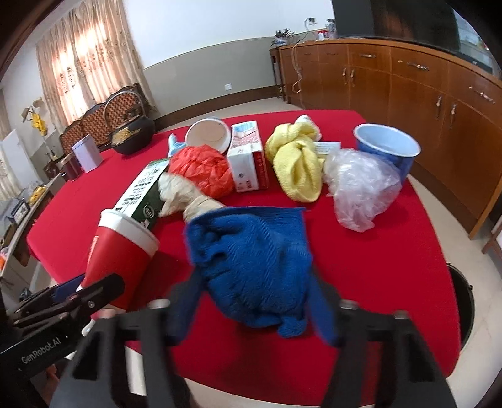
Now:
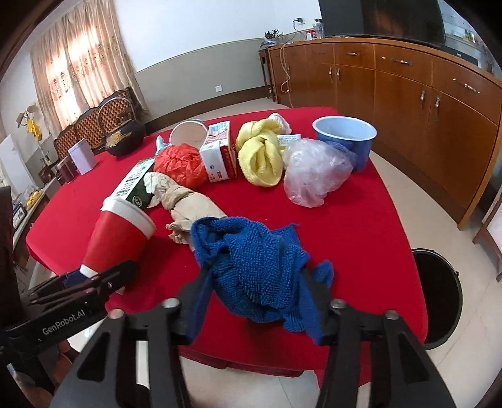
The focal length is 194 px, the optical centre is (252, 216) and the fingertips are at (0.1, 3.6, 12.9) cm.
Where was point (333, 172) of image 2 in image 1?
[385, 191]
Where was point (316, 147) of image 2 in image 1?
[369, 161]
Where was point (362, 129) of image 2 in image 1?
[406, 143]
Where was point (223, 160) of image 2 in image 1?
[255, 167]
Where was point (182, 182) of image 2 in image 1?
[205, 190]
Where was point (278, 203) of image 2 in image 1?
[319, 223]
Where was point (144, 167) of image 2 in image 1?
[157, 170]
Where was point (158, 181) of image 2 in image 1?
[180, 188]
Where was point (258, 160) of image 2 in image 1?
[297, 171]
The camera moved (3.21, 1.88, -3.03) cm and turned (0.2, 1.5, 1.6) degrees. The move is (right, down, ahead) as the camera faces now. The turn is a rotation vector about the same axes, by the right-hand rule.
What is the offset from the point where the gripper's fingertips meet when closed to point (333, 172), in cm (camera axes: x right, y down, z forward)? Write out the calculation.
Match in image 1: (385, 191)
Lens distortion: too large to triangulate
Estimated depth: about 16.5 cm
Right of the camera: about 7.5 cm
Down from the camera: about -4.1 cm
From the fingertips = (right, down, depth) - fingertips = (7.5, -4.1, 16.5) - (0.1, 3.6, 12.9) = (7.4, -7.7, 3.6) cm
Between the fingers? no
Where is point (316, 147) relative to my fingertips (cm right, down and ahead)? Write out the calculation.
Match in image 1: (369, 161)
Lens distortion: too large to triangulate
Estimated depth: about 17.2 cm
Right of the camera: about 6.2 cm
Down from the camera: about -6.7 cm
From the fingertips = (right, down, depth) - fingertips = (6.2, -6.7, 17.2) - (0.1, 3.6, 12.9) = (6.1, -10.3, 4.3) cm
Between the fingers? no
